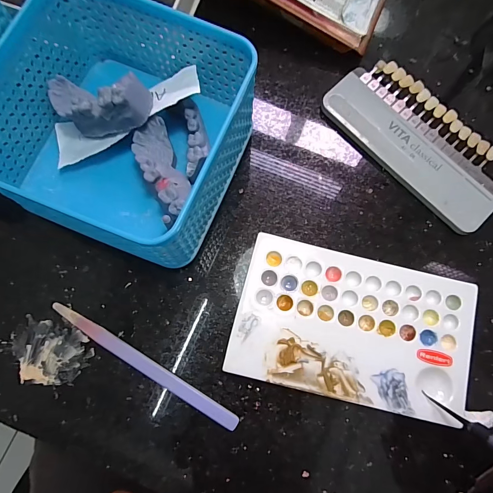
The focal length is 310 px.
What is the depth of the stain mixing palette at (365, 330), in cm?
20.3
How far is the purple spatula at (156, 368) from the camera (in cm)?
19.7
